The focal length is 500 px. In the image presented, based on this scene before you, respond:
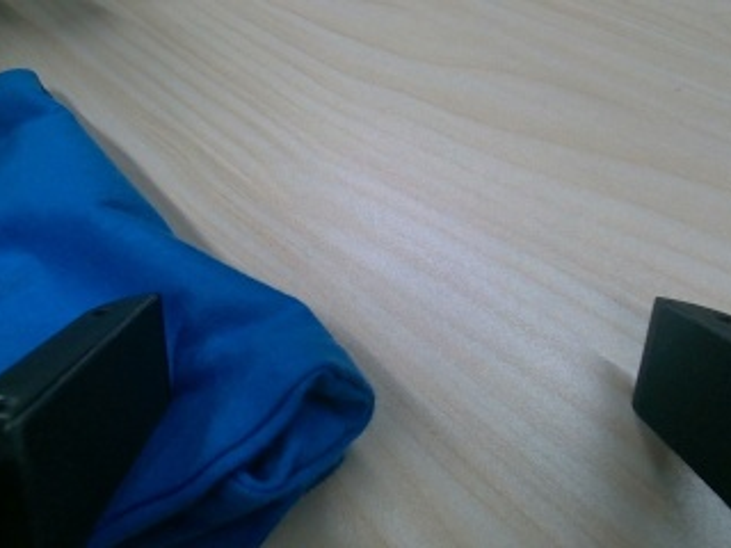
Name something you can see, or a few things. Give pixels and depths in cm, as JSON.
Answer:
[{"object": "cloth", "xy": [5, 240], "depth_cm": 10.0}]

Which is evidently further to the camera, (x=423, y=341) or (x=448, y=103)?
(x=448, y=103)

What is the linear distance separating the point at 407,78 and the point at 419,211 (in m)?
0.051

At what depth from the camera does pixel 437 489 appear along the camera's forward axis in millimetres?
92

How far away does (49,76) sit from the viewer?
0.553 feet

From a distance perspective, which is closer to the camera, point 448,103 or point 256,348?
point 256,348

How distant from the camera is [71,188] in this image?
0.098 m

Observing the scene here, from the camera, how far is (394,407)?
10.1cm

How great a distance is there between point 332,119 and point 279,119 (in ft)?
0.052

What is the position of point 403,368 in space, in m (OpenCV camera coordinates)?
(0.008, 0.020, 0.105)

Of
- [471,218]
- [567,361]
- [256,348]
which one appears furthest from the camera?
[471,218]

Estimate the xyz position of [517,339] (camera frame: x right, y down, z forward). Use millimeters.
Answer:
(32, 14, 106)

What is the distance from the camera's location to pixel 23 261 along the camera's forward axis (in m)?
0.098

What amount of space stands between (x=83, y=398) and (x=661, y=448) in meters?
0.097

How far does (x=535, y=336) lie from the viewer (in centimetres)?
10.6

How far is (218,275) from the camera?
8.3cm

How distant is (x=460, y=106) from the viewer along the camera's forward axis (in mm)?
143

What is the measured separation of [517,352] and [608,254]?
0.033 m
